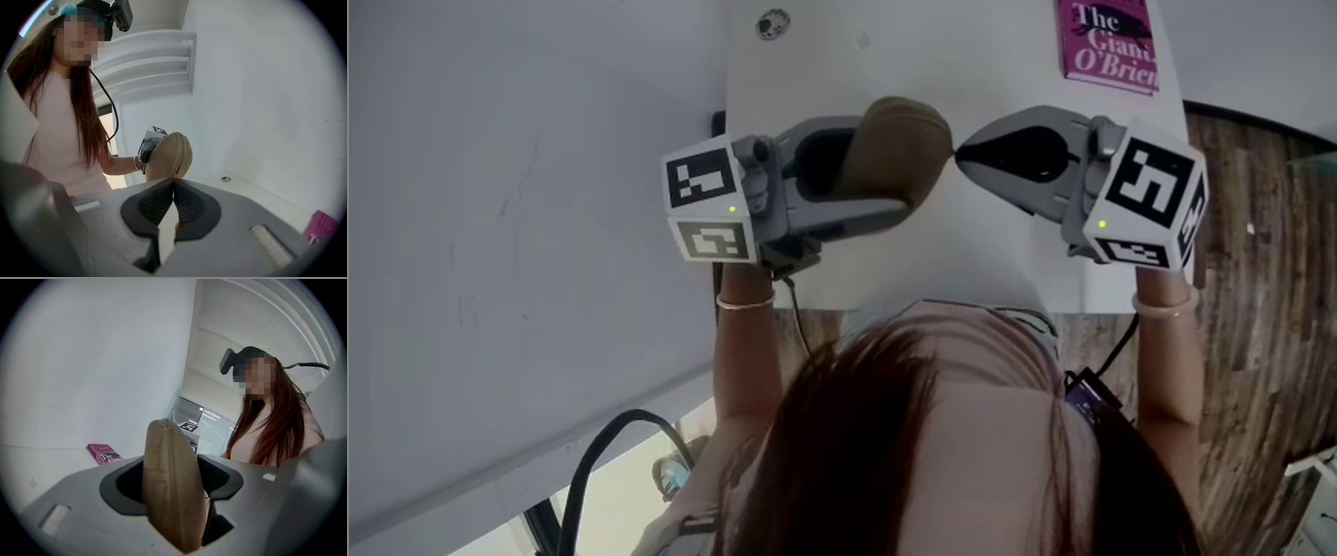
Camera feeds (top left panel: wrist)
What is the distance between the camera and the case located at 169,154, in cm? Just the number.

11.9

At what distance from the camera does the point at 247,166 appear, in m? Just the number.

0.375

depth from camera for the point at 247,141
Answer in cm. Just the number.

36.9

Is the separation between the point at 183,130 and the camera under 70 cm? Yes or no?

No

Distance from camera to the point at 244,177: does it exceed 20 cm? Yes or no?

Yes

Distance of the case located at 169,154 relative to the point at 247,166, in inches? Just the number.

20.8

